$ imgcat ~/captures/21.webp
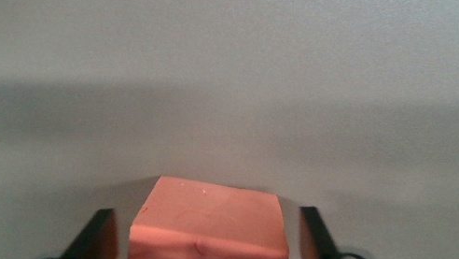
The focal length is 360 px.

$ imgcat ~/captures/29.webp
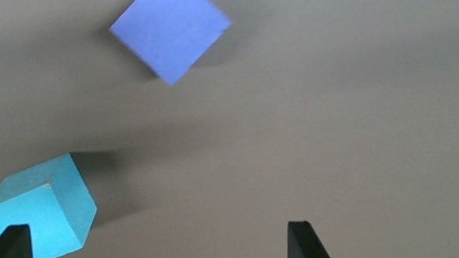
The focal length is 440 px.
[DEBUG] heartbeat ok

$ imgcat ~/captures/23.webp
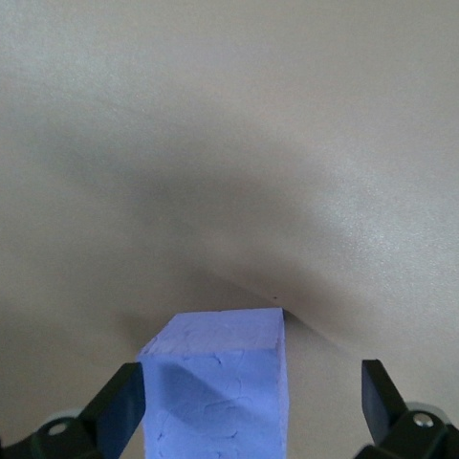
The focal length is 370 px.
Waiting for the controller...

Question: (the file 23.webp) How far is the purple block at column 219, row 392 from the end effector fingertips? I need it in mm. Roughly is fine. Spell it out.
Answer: nineteen millimetres

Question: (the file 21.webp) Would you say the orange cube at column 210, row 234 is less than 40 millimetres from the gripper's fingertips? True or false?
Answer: true

